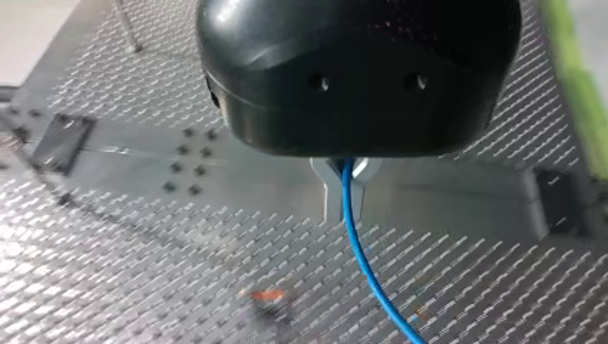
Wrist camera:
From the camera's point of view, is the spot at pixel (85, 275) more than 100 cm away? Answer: nope
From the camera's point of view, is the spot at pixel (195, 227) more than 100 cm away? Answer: nope
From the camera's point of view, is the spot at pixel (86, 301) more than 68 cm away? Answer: nope
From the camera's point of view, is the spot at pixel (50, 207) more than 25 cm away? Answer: yep
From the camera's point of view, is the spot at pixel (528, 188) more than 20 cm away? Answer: yep
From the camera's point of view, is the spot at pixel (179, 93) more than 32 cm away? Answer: yep
